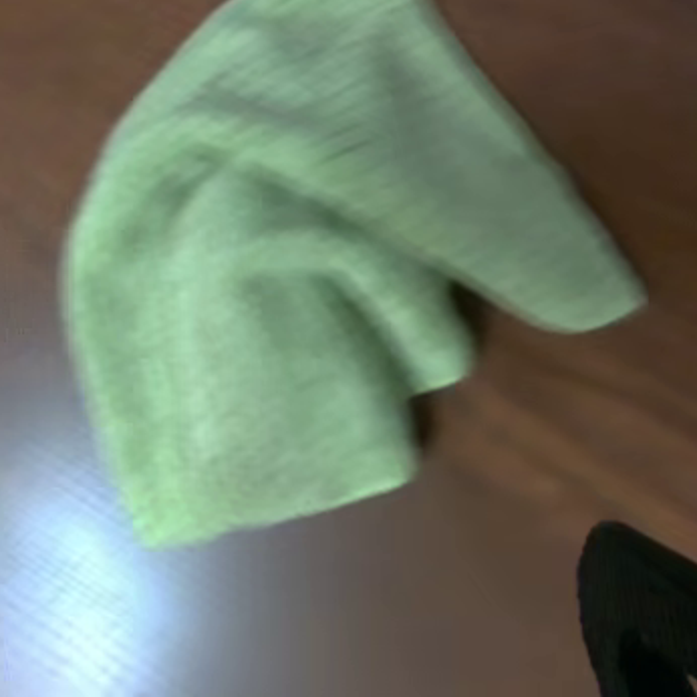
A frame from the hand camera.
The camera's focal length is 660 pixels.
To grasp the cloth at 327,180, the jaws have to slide right.
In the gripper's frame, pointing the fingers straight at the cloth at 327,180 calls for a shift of 2.4 cm right and 2.3 cm up.
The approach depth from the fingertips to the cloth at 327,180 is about 16.3 cm.
